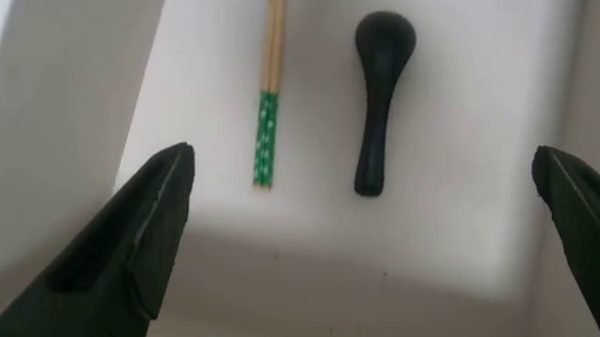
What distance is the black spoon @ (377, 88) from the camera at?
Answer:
About 34.5cm.
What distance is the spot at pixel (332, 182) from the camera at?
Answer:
About 35.7cm.
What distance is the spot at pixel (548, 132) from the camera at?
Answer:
About 33.1cm.
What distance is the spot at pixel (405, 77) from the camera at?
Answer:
About 36.3cm.
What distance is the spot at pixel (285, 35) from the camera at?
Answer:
About 37.3cm.
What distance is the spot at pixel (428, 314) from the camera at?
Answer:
About 33.9cm.
